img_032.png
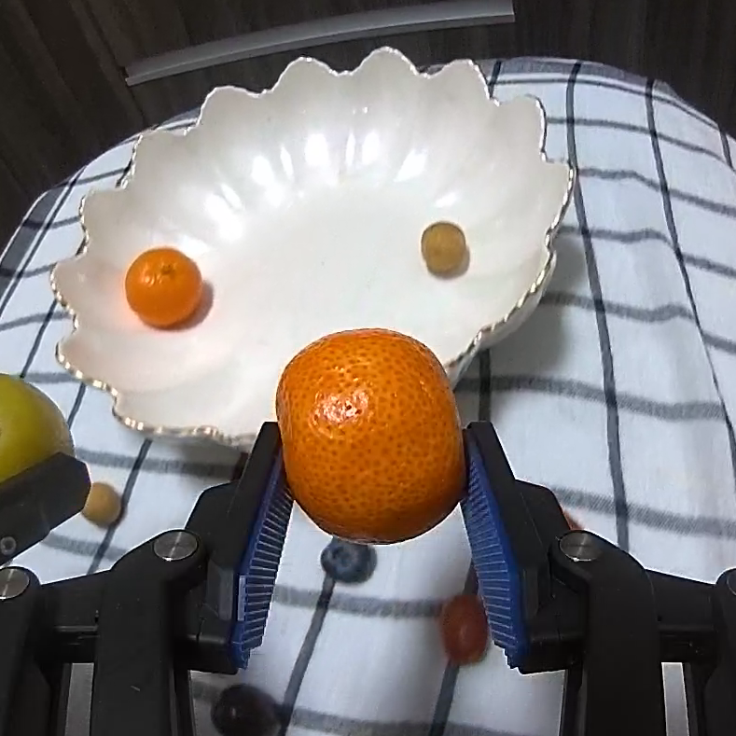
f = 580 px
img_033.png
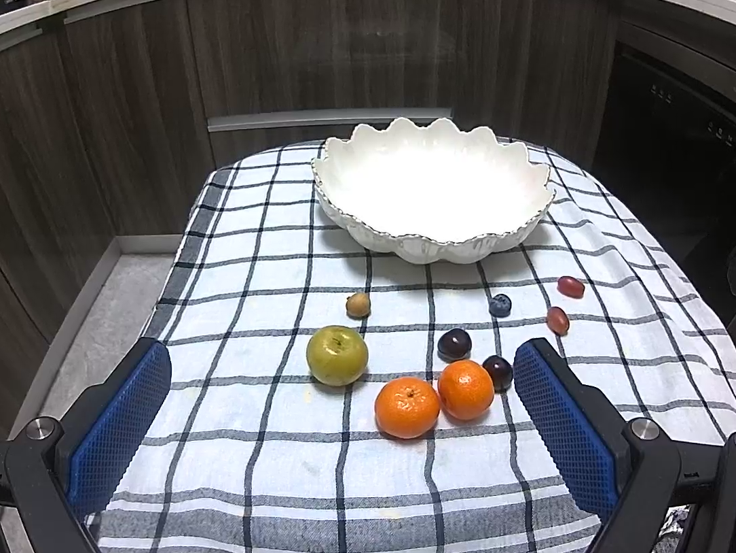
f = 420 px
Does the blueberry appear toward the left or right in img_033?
right

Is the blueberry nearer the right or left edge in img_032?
left

